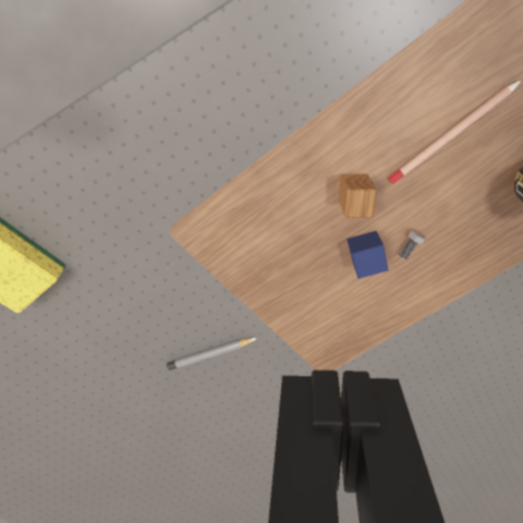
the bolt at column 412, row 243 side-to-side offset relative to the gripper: Right 9.8 centimetres.
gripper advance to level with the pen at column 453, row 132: 31.6 centimetres.
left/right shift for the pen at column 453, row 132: Right 12.2 centimetres.
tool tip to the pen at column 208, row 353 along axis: 34.4 centimetres.
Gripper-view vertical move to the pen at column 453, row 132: Up.
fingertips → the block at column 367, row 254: 31.9 centimetres.
